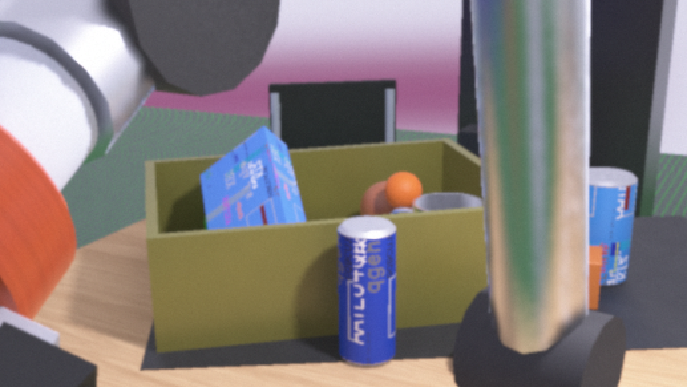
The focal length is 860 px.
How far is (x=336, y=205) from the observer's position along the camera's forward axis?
1.136 m

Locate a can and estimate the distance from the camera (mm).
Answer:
(367, 290), 774 mm

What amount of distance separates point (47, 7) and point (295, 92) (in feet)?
8.524

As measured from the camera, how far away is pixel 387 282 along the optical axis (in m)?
0.779

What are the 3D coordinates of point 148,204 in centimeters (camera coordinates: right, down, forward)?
(-20.8, 1.1, 89.8)

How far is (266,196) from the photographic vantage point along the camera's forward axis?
0.915 m

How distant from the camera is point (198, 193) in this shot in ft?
3.574

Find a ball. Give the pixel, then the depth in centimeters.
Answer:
(401, 189), 97.6 centimeters

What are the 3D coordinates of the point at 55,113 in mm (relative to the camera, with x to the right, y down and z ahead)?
(-86, -24, 251)

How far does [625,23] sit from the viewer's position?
270.2cm

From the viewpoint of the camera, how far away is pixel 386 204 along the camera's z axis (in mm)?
1023

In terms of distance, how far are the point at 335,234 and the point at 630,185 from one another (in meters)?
0.335

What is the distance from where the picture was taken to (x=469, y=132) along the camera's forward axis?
2.376 m

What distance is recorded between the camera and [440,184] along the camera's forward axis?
1.160m
